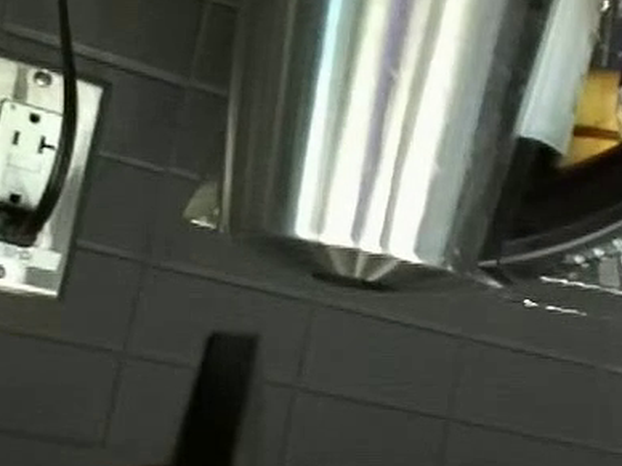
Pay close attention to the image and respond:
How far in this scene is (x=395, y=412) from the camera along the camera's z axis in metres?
0.67

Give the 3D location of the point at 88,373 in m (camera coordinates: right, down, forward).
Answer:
(-0.111, 0.071, 0.598)

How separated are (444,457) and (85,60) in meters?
0.30

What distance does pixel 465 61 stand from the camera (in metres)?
0.44

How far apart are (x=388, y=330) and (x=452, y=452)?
0.274 feet

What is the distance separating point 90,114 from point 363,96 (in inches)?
8.16

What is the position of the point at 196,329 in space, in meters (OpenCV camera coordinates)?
(-0.060, 0.051, 0.621)

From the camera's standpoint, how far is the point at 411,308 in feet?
2.21

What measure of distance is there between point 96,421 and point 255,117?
0.701ft

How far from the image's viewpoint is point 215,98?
2.063 ft

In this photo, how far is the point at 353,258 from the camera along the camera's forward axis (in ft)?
1.46

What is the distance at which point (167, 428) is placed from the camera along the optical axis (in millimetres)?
612

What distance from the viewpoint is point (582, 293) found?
72.4cm

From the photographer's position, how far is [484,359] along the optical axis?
69.4cm

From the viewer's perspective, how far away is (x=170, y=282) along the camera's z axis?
617mm

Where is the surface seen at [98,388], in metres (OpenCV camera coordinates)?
(-0.107, 0.079, 0.600)
